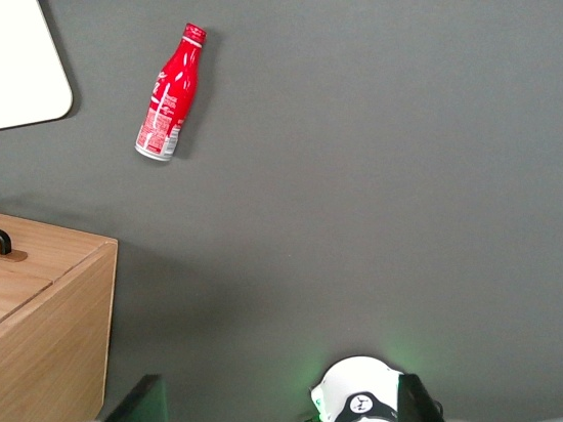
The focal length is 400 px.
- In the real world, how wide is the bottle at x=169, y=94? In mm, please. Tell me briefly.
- The estimated width of the bottle at x=169, y=94 is 52 mm.
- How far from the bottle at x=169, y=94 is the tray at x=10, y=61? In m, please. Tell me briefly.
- Measured in 3D, the distance from the tray at x=10, y=61 to the bottle at x=169, y=94 is 0.242 m.
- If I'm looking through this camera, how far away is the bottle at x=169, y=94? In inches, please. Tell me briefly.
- From the viewpoint of this photo, the bottle at x=169, y=94 is 20.9 in away.
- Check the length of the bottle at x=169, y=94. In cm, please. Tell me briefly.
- At full length, the bottle at x=169, y=94 measures close to 18.6 cm.
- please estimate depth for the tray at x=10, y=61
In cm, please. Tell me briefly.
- From the lens, the tray at x=10, y=61 is about 55.5 cm away.
